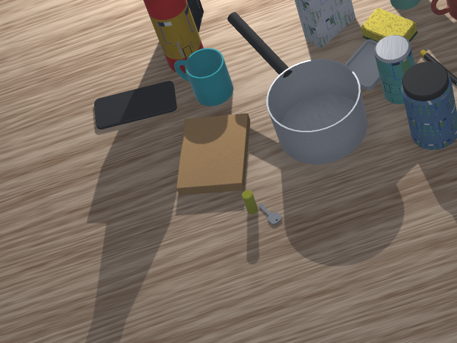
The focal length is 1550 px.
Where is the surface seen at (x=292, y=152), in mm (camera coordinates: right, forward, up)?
(115, 2774, 34)

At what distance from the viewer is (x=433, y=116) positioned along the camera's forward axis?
8.702ft

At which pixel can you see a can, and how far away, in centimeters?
(393, 65), 272.3 centimeters

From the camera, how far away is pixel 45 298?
272.6 cm

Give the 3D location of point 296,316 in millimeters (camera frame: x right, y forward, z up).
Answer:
(114, 2582, -241)

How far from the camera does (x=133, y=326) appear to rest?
264.4 cm

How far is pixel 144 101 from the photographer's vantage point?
9.676ft

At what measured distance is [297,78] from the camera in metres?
2.823

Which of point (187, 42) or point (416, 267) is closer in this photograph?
point (416, 267)

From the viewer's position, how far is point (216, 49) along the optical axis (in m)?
2.889

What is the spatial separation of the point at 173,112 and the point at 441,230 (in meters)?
0.596

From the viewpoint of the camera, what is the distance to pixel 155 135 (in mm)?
2902

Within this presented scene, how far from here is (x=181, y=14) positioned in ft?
9.426

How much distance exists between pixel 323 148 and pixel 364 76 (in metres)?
0.209

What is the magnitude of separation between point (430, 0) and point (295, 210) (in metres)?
0.532

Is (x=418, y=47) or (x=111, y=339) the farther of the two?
(x=418, y=47)

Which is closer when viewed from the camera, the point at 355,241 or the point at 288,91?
the point at 355,241

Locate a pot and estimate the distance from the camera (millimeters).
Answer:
(311, 104), 2854 millimeters

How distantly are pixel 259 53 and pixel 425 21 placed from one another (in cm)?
33.3
